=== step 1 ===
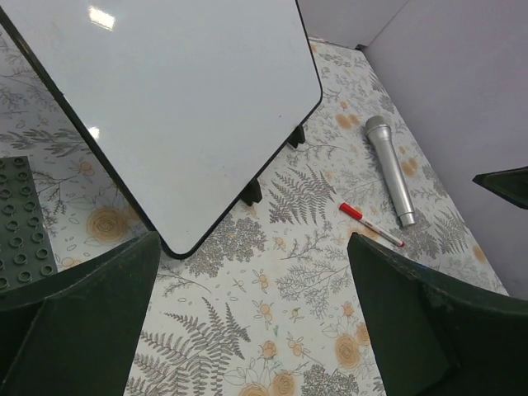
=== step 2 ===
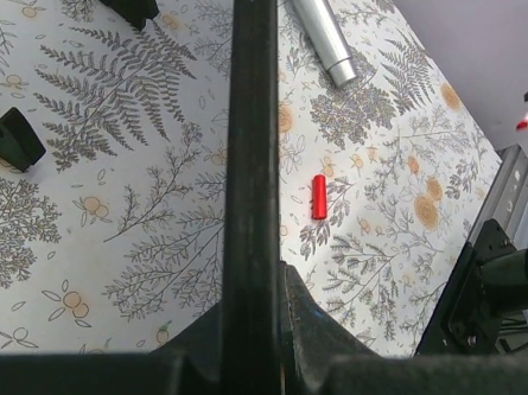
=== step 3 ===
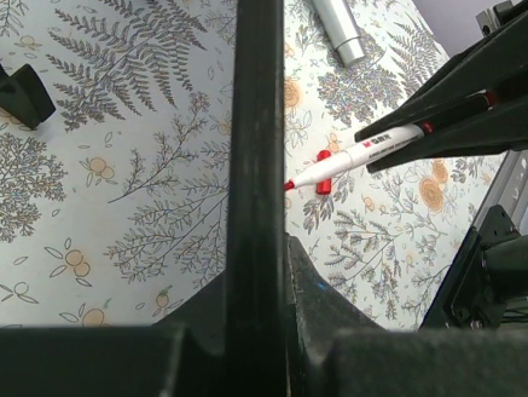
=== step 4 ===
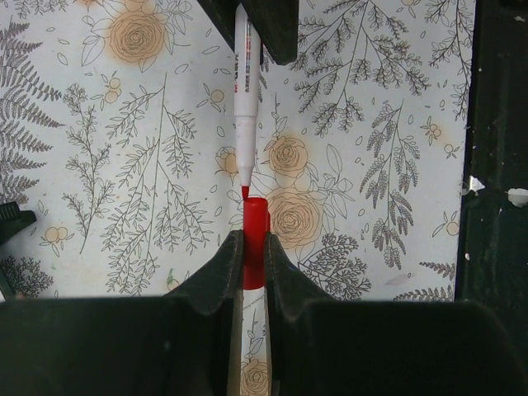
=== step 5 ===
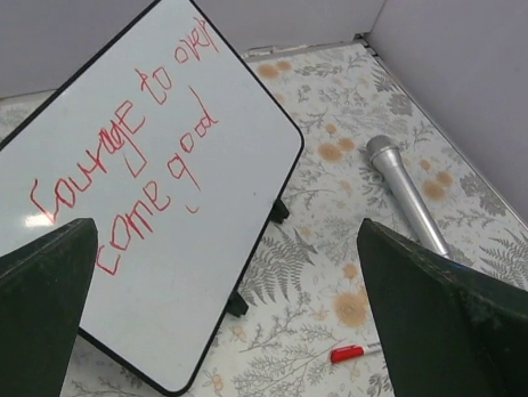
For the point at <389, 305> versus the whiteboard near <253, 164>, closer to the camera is the point at <389, 305>.
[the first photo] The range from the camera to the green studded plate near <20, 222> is 29.0 centimeters.
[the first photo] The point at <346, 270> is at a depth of 47.1 centimeters.
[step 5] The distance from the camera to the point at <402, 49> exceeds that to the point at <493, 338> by 85.1 centimeters.
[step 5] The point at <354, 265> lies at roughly 63.3 centimeters from the camera.
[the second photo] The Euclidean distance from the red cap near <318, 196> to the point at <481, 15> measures 41.9 centimeters.
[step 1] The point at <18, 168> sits 30.9 centimeters from the camera.
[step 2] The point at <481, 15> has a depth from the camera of 63.1 centimeters.
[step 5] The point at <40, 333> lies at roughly 10.6 centimeters from the camera.
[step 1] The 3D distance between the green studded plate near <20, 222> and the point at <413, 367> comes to 32.8 centimeters.
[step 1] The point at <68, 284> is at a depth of 8.7 centimeters.
